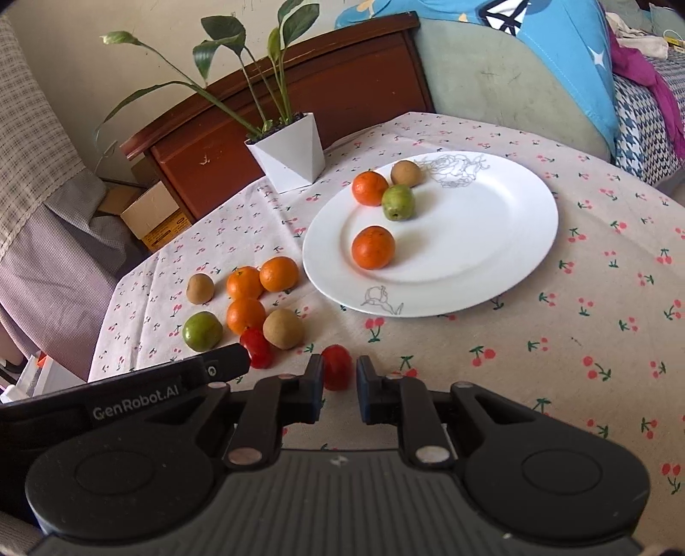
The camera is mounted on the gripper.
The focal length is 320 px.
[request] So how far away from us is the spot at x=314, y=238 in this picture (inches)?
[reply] 11 in, roughly.
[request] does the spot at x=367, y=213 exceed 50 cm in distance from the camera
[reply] No.
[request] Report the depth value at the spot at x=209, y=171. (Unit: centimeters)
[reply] I'd say 43 cm.
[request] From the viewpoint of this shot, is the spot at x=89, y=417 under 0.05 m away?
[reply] No.
